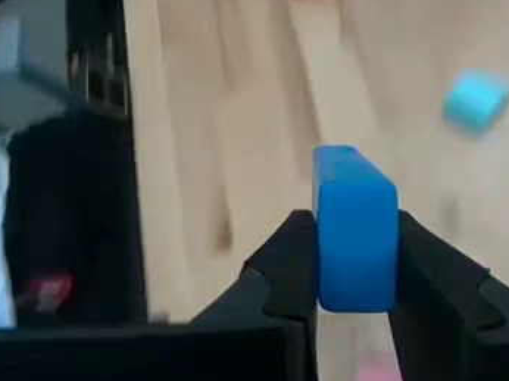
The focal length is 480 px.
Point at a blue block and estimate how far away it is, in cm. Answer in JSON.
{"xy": [356, 194], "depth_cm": 8.9}
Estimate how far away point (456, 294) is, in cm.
6.7
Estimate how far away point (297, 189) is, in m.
0.365
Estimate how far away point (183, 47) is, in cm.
45.5
